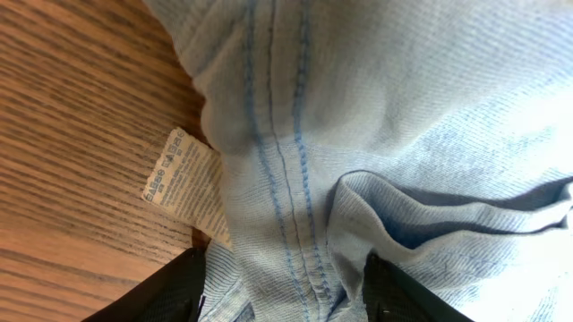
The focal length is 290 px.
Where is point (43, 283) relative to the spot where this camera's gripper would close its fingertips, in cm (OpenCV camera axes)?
(-8.5, 0.9, 0.6)

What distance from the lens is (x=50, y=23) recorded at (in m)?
0.066

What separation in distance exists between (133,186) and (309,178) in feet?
0.170

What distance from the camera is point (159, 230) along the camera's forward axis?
0.301 ft

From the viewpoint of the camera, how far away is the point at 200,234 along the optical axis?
0.093 meters

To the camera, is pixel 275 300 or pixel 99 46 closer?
pixel 99 46

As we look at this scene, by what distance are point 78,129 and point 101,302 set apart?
68 mm

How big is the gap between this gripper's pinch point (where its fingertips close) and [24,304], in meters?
0.097

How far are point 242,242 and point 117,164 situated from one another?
0.042m

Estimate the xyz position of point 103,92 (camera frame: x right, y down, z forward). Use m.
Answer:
(-0.047, -0.018, 0.073)

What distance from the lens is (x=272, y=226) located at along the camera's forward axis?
7.8 cm

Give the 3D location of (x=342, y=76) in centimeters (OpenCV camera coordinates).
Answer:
(1.0, -1.6, 5.5)

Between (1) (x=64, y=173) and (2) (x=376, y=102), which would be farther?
(1) (x=64, y=173)

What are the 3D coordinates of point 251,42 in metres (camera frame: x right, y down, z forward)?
(-0.007, -0.022, 0.054)

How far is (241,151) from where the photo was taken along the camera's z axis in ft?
0.217

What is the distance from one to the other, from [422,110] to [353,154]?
1.8 centimetres

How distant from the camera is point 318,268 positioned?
0.086 m

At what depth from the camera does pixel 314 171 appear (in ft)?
0.232

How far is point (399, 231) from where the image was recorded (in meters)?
0.078

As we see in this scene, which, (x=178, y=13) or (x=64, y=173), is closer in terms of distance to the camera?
(x=178, y=13)

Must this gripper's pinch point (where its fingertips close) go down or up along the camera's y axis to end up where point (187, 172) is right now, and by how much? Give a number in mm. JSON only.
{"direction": "up", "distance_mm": 31}

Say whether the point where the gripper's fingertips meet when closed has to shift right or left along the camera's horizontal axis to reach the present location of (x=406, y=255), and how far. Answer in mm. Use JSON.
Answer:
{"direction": "right", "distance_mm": 32}

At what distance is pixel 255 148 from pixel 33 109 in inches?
2.37

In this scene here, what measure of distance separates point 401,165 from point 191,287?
6.7 cm

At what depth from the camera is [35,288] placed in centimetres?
10.2
